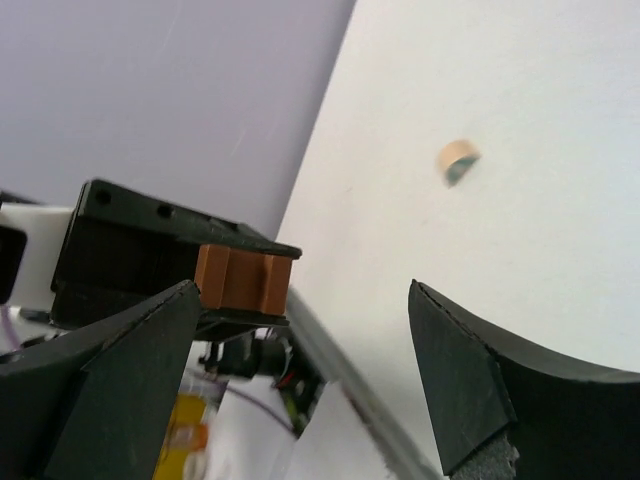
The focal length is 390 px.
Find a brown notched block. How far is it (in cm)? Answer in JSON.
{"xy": [234, 279], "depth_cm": 19.7}
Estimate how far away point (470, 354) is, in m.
0.090
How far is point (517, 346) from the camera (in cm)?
8.5
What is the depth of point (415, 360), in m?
0.409
